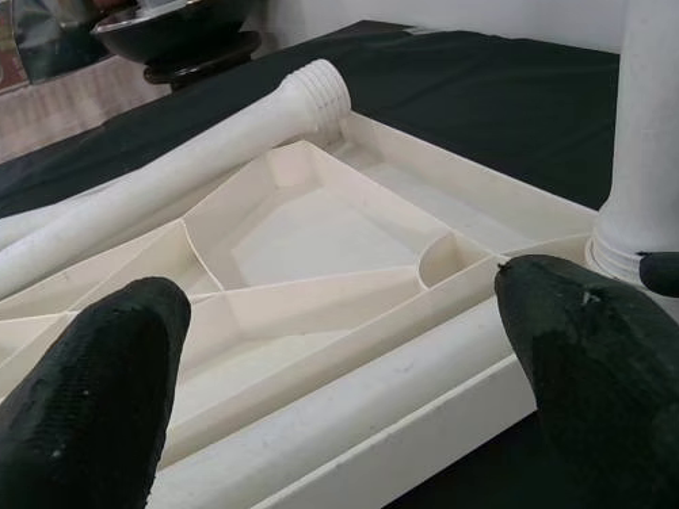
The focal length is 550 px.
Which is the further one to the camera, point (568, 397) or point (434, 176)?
point (434, 176)

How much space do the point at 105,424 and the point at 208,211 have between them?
1.058ft

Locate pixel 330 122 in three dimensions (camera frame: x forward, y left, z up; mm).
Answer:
(420, 8, 103)

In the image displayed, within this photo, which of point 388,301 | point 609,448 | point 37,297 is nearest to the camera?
point 609,448

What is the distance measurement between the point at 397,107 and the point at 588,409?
0.48 metres

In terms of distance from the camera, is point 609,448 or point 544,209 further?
point 544,209

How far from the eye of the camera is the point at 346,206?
0.39 meters

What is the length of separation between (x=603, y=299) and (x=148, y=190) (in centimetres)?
34.8

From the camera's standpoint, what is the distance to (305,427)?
0.20 meters

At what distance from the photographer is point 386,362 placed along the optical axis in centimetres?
22.0

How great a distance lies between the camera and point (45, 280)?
0.33m

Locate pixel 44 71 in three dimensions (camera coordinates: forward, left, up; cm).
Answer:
(116.3, 65.9, 40.9)

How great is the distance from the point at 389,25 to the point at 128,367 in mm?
794

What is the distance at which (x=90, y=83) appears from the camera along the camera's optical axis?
1.20 meters

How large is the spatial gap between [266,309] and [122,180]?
0.18 m

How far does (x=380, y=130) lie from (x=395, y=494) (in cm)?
27.0

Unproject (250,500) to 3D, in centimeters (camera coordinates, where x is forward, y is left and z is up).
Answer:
(18.5, 3.0, -8.2)

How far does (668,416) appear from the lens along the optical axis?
2.49 inches

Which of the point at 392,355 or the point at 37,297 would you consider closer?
the point at 392,355

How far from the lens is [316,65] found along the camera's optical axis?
420mm

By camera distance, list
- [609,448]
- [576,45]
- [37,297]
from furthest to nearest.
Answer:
[576,45], [37,297], [609,448]

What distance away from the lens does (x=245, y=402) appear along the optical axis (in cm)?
22.0

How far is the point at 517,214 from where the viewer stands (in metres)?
0.31
